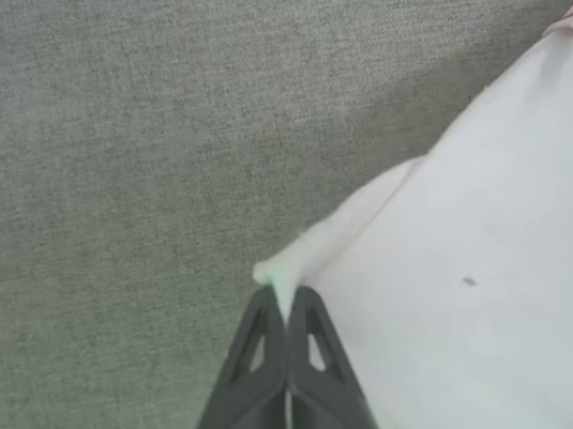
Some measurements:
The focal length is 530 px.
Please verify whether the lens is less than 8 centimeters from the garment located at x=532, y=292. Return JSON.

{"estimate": false}

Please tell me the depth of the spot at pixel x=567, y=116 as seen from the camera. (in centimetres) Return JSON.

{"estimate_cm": 15.1}

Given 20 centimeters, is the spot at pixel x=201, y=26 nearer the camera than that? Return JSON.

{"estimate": true}

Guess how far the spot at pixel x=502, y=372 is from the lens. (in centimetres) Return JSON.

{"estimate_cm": 14.5}

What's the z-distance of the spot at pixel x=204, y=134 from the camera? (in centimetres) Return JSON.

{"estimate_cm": 16.1}

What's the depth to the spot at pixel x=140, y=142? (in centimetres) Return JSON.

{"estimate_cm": 16.2}

